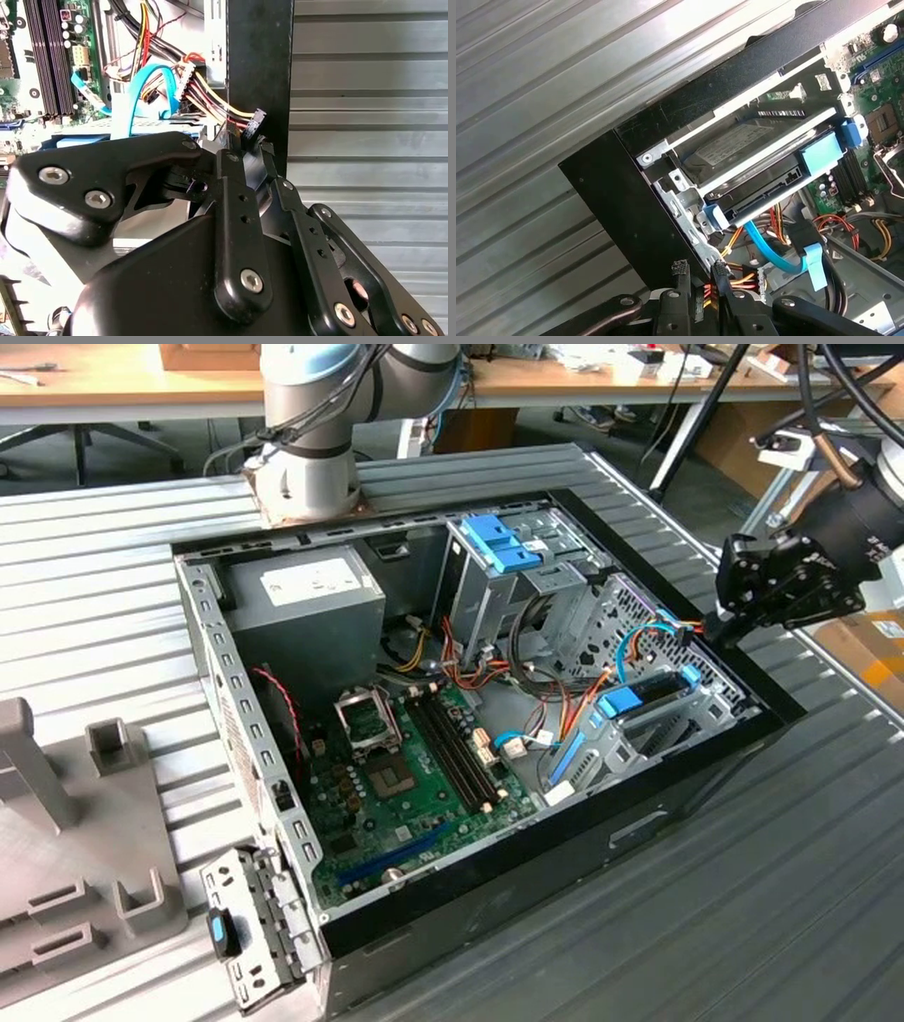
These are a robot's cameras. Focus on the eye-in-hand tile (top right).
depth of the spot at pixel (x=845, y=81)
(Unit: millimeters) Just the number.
179

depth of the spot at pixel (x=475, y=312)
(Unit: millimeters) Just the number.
342

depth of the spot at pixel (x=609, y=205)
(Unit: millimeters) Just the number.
157

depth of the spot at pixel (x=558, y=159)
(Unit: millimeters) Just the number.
320

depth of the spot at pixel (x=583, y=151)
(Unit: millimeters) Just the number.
149

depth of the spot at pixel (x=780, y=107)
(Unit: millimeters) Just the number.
266

